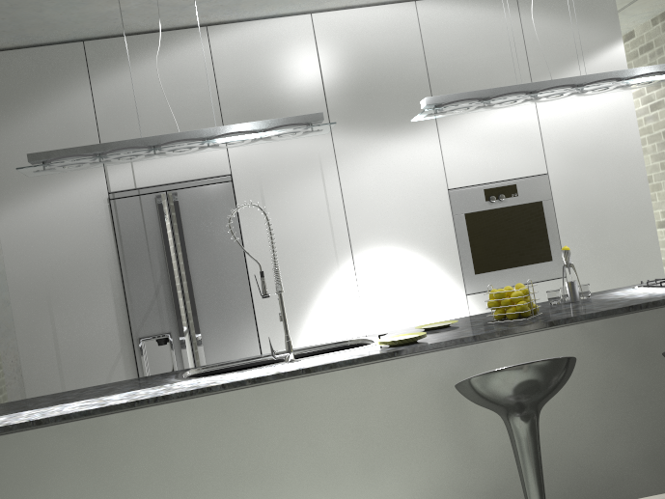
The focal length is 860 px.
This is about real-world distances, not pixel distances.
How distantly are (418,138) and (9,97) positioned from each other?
8.37ft

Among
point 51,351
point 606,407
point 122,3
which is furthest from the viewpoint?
point 51,351

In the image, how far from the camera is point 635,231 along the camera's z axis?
576 cm

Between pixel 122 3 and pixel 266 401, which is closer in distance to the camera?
pixel 266 401

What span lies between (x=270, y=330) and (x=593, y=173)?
7.87 feet

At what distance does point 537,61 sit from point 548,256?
4.30 ft

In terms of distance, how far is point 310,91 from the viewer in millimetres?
5471

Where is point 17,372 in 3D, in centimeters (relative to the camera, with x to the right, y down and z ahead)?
(-188, 73, 515)

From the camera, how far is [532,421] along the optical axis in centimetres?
313

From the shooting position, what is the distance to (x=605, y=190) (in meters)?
5.74

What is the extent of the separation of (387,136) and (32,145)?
2.20m

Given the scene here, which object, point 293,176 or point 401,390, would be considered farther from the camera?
point 293,176

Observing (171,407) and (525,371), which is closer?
(525,371)

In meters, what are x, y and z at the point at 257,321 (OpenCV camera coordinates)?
(-0.47, 0.45, 5.37)

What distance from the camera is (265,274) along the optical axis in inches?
212

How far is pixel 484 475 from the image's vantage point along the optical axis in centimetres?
359

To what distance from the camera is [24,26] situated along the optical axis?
489 cm

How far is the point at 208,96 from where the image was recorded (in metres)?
5.38

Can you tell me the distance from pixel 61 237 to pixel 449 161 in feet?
8.17

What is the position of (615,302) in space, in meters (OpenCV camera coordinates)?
(1.31, 0.25, 3.94)

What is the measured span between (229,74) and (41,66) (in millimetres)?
1133

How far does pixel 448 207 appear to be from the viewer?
5575mm

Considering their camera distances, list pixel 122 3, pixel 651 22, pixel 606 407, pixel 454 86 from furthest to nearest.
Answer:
pixel 651 22 > pixel 454 86 > pixel 122 3 > pixel 606 407
